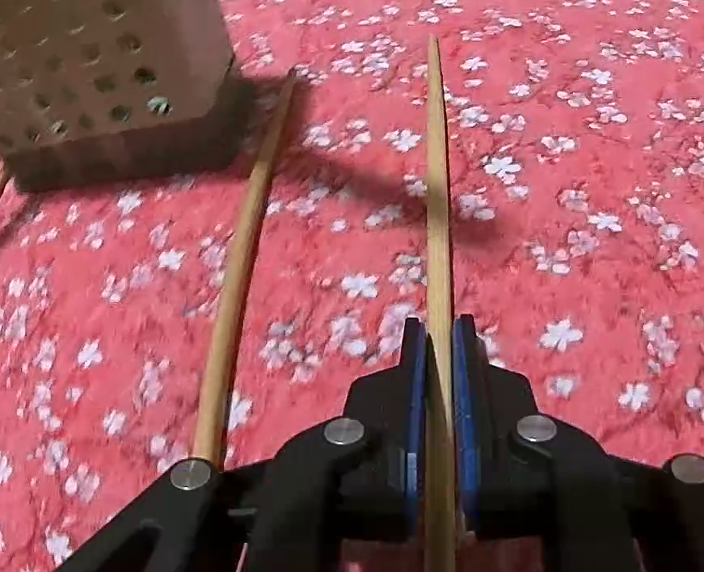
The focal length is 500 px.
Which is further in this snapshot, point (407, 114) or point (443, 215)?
point (407, 114)

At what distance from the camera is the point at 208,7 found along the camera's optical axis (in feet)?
0.541

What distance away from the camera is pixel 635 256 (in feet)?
0.446

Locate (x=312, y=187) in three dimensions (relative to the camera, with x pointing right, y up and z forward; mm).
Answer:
(-14, 34, 175)

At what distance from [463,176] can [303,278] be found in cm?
6.5

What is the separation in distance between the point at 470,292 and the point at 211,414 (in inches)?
3.22

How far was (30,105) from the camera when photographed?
166mm

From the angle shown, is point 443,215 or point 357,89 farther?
point 357,89

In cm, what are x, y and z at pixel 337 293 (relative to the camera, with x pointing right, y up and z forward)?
(-0.4, -0.2, 15.0)

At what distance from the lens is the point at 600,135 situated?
16.6cm

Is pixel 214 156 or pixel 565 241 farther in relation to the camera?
pixel 214 156

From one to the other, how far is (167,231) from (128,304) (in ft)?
0.105

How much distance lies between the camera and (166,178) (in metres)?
0.193

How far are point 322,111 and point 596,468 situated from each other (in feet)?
0.566

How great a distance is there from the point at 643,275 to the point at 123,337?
6.56 inches

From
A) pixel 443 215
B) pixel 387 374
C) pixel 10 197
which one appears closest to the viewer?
pixel 387 374

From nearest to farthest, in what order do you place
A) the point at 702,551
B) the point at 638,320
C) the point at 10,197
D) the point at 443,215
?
the point at 702,551, the point at 638,320, the point at 443,215, the point at 10,197

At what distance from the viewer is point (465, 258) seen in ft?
0.487

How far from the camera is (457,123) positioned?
7.15 inches

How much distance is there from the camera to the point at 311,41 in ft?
0.757

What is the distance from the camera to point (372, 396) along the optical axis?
9.3 centimetres

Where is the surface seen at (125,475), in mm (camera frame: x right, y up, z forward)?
(-68, -57, 129)

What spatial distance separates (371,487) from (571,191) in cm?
12.5
